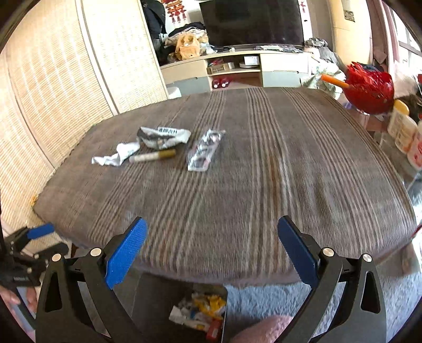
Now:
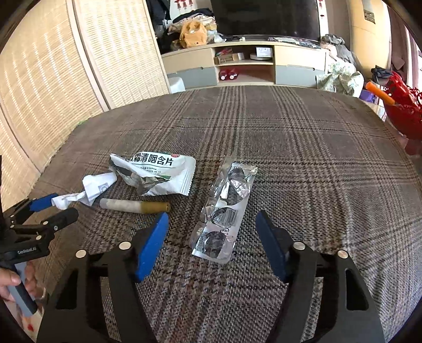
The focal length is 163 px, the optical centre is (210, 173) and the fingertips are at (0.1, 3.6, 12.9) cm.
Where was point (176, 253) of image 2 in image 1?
[179, 172]
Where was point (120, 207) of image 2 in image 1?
[144, 158]
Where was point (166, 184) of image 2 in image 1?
[174, 139]
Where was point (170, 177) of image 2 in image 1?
[177, 136]
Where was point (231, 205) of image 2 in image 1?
[209, 146]
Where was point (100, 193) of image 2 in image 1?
[128, 156]
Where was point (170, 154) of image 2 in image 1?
[175, 127]
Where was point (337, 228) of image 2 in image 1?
[275, 155]
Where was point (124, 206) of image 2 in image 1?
[147, 157]
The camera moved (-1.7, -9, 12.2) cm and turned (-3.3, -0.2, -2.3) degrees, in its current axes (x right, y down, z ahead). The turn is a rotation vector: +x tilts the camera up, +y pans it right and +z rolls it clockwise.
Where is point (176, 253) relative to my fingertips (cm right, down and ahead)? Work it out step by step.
Match in image 1: (179, 172)
Lens distortion: too large to triangulate
Depth by eye ≈ 13.1 cm
Right of the camera ≈ -3.0 cm
Down from the camera ≈ 7.2 cm
Offset = (right, down, depth) − fingertips = (-3.0, 7.2, 13.1) − (0.1, 3.6, 12.9) = (-3.1, 3.6, 0.2) cm
Between the fingers? no
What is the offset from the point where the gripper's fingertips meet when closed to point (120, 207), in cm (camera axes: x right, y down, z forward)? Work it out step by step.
Match in image 1: (144, 158)
Lens distortion: too large to triangulate
Depth by eye ≈ 16.7 cm
Right of the camera ≈ -10.5 cm
Down from the camera ≈ 4.0 cm
Offset = (right, down, depth) − fingertips = (-10.5, 4.0, 16.7) − (0.1, 3.6, 12.9) = (-10.6, 0.4, 3.8) cm
Between the fingers? no
